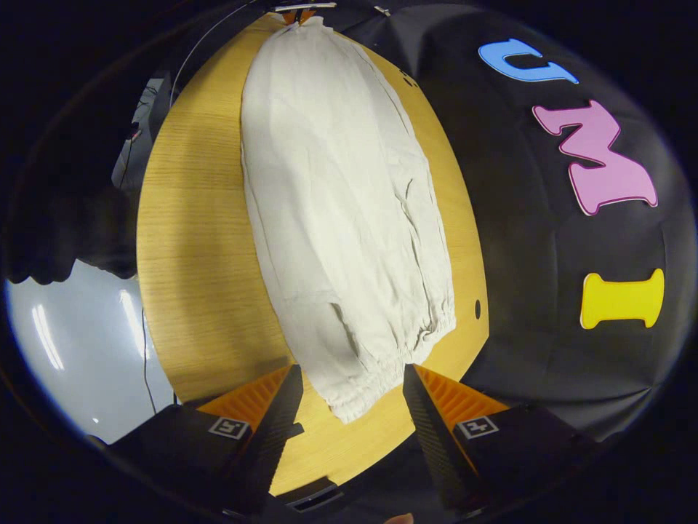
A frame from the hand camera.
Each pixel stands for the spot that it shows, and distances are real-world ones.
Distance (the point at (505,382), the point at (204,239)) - 0.94 m
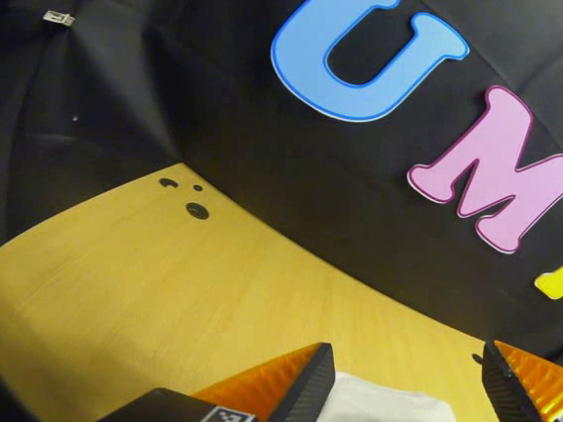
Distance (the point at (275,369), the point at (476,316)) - 0.90 m
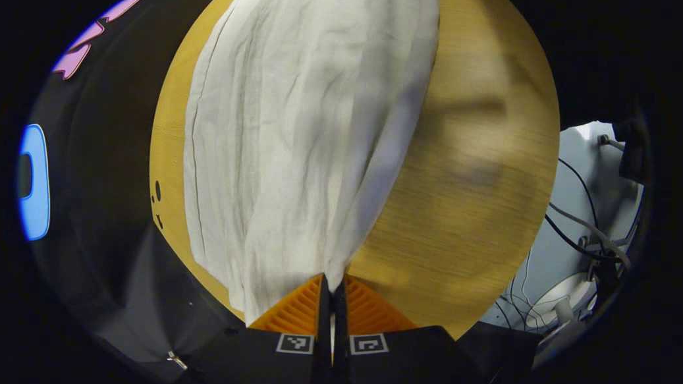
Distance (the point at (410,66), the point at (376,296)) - 0.15 m
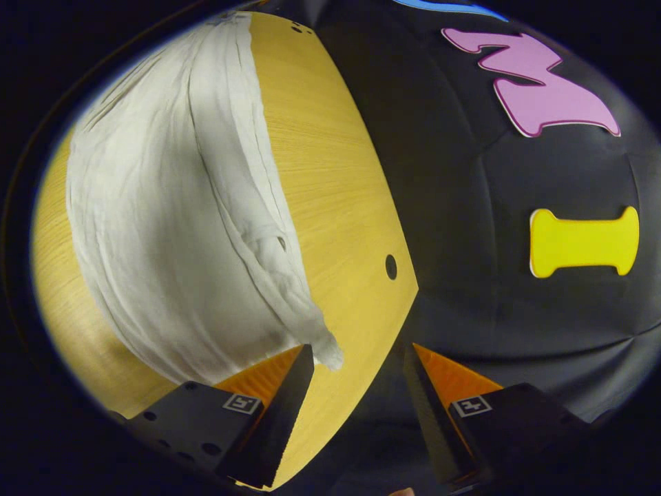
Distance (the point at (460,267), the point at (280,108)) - 0.54 m
